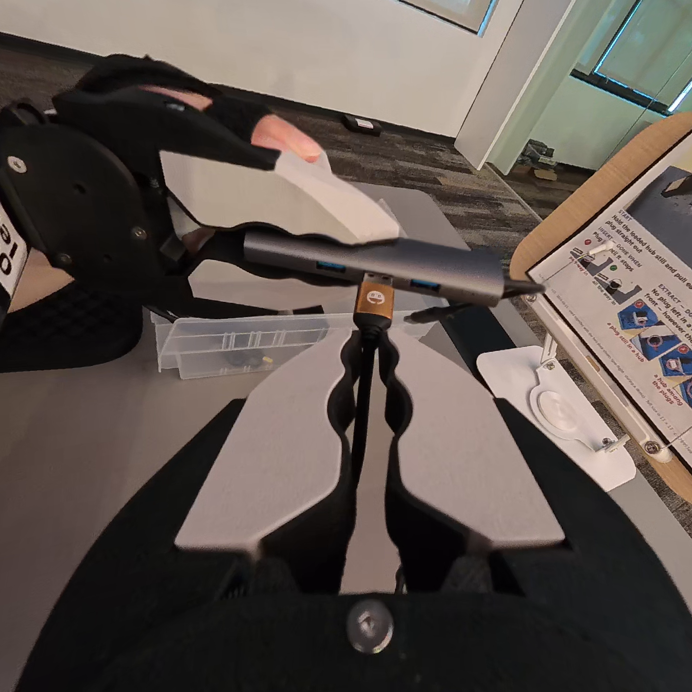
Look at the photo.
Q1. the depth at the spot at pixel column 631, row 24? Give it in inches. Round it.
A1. 127

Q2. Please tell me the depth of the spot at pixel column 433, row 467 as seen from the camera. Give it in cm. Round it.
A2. 8

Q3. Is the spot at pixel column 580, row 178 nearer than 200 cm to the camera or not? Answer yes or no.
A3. no

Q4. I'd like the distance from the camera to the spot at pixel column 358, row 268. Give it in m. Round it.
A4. 0.16

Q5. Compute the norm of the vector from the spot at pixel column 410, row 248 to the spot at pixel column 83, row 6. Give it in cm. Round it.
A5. 285

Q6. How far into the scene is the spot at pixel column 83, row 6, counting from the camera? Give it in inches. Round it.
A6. 82

